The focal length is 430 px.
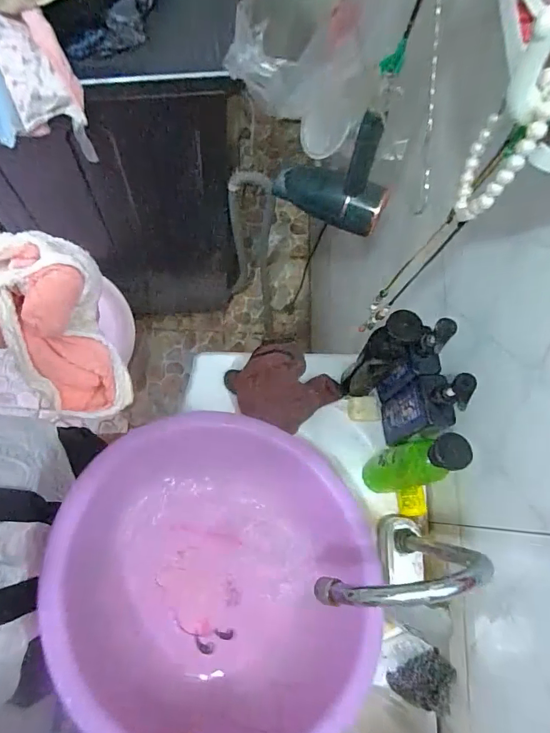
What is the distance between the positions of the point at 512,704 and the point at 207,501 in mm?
381

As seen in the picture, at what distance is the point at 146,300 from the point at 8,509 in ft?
3.564

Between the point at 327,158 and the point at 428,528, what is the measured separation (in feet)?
1.821

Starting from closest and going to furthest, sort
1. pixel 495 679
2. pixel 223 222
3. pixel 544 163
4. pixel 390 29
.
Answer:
pixel 544 163 < pixel 495 679 < pixel 390 29 < pixel 223 222

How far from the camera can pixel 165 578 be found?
474 mm

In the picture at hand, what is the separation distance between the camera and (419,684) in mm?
523

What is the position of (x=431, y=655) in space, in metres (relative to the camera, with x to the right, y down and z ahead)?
(0.196, 0.374, 0.535)

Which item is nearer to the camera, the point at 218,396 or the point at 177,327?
the point at 218,396

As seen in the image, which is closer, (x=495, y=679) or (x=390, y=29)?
(x=495, y=679)

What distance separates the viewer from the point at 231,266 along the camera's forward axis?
1.193m

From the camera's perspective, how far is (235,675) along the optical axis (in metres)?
0.438

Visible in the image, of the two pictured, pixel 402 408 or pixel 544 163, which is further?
pixel 402 408

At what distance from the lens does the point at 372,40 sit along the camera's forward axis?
0.549 metres

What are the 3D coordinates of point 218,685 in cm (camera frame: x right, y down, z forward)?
(-6.4, 35.2, 42.5)

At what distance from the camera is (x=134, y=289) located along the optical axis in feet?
4.355

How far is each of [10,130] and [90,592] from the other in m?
0.718

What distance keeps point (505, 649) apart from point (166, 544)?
0.381 m

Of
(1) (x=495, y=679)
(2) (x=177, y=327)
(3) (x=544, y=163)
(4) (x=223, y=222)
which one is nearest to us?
(3) (x=544, y=163)

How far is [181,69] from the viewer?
2.411ft

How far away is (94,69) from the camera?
2.368ft

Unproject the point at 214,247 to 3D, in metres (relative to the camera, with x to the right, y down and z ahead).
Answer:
(-0.171, -0.301, 1.142)

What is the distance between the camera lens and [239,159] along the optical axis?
908mm

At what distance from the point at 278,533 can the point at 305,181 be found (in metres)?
0.540
